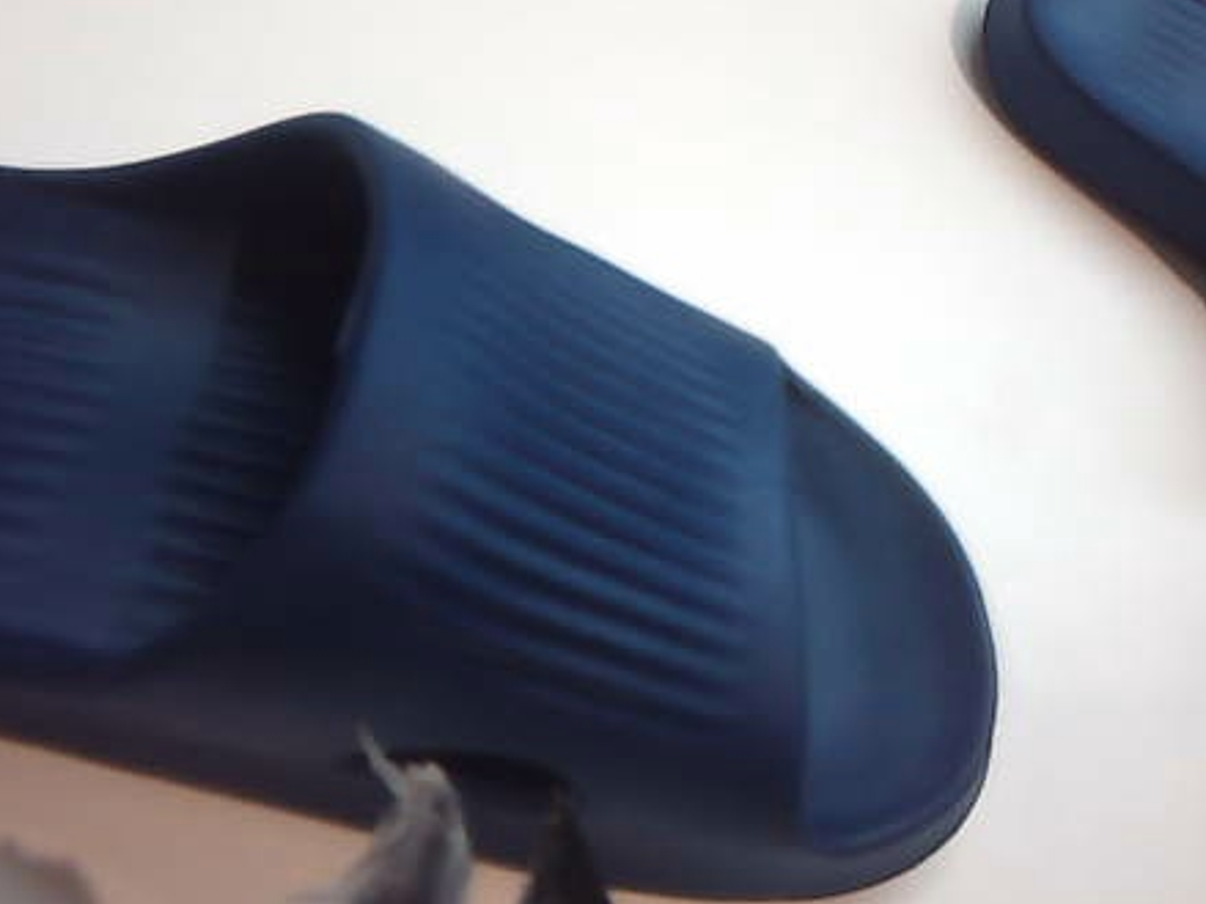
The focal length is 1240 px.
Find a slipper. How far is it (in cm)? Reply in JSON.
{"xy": [193, 465], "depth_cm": 21.1}
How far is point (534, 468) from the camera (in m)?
0.185
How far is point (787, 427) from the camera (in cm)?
22.6
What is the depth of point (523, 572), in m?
0.180
